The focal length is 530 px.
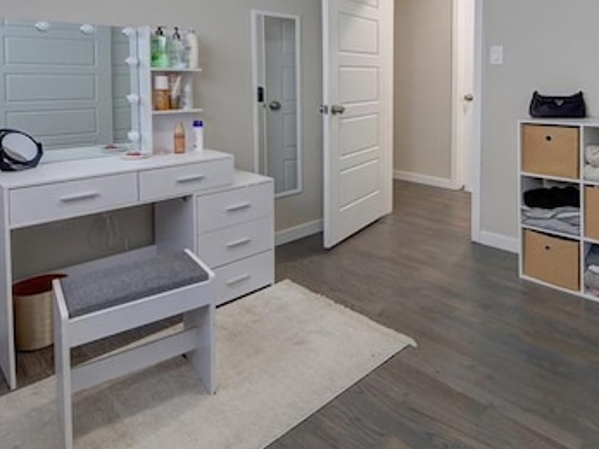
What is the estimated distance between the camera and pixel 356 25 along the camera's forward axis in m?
3.55

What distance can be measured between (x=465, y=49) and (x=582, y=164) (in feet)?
9.60

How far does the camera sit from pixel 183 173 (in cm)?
264

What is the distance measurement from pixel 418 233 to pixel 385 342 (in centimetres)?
165

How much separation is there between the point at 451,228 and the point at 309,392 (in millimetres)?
2264

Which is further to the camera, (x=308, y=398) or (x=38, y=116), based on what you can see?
(x=38, y=116)

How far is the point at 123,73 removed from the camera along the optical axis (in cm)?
283

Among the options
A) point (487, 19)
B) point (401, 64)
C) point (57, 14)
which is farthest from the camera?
point (401, 64)

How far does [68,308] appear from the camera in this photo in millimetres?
1792

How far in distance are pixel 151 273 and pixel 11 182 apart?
75 cm

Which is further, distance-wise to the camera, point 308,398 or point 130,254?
point 130,254

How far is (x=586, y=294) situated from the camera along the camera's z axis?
8.66 feet

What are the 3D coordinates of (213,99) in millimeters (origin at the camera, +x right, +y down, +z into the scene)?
(-498, -751, 3224)

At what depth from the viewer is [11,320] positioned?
7.37 feet

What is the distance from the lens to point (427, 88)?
5.35 metres

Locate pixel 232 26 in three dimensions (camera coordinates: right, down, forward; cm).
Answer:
(-40, -120, 322)

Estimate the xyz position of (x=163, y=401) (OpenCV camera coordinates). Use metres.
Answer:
(-0.47, 0.62, 2.07)

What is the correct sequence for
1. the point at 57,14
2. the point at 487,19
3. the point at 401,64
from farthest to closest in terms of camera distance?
the point at 401,64
the point at 487,19
the point at 57,14

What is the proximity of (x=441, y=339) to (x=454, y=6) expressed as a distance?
3.77m

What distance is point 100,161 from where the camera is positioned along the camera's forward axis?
106 inches

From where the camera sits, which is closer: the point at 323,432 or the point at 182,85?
the point at 323,432

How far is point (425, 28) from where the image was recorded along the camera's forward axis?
5.19m

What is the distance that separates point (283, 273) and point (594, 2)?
7.74 feet
